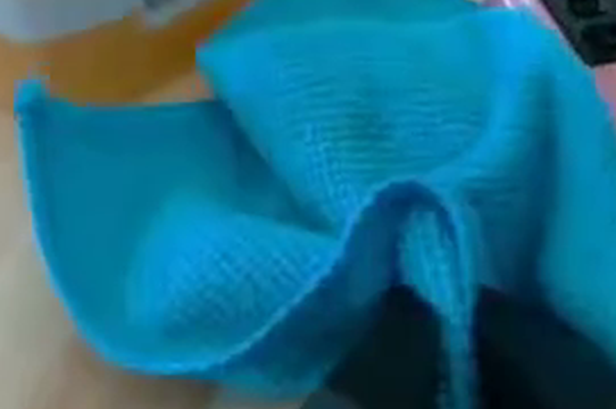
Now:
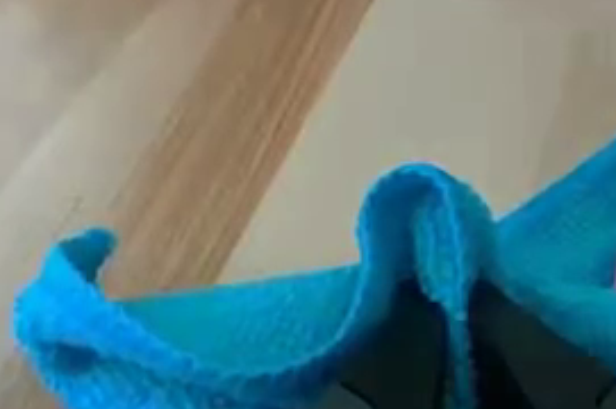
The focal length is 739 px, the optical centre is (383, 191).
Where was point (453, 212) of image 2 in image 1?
moved
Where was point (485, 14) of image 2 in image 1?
hidden
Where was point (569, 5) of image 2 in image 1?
hidden
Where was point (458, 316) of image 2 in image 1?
on the gripper
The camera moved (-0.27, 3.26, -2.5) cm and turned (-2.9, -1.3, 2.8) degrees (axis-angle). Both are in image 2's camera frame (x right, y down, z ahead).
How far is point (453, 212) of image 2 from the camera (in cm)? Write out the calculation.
Same point in image 1: it moved, so can't triangulate
Estimated depth ≈ 10.3 cm
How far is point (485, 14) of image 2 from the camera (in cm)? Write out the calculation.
Same point in image 1: hidden, so can't triangulate
Estimated depth ≈ 16.2 cm
